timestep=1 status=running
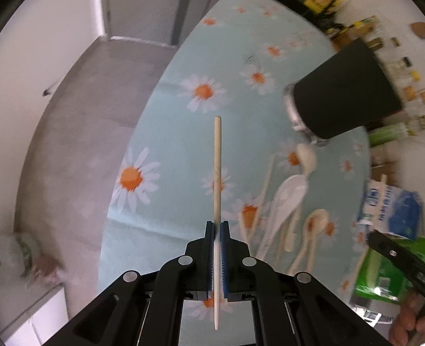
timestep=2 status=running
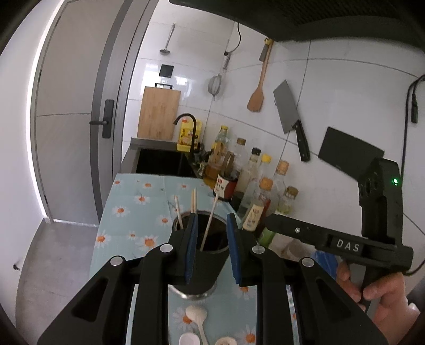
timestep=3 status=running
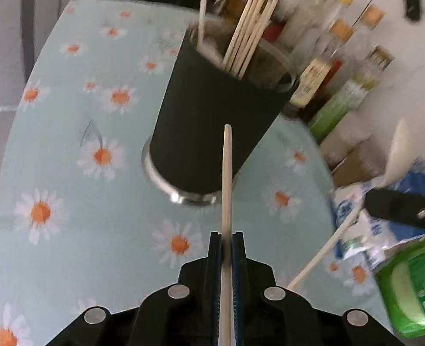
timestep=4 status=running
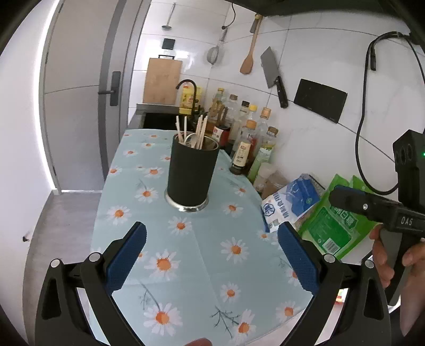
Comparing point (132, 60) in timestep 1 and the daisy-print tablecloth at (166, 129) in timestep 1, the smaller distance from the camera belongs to the daisy-print tablecloth at (166, 129) in timestep 1.
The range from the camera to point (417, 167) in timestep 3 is 30.7 cm.
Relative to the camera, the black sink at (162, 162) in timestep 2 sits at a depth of 111.6 cm.
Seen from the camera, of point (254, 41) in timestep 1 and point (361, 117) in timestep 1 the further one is point (254, 41) in timestep 1.
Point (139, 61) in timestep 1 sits 112.9 cm from the camera.
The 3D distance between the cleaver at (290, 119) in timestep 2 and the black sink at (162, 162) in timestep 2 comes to 90.0 cm.
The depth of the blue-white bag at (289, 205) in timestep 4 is 40.6 cm.
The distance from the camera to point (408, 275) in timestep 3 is 28.2 cm.
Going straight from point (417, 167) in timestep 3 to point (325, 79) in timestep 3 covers 21.7 cm.
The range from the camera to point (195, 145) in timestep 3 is 23.7 cm.
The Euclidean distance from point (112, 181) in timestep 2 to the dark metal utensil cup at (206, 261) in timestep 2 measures 124.4 cm.
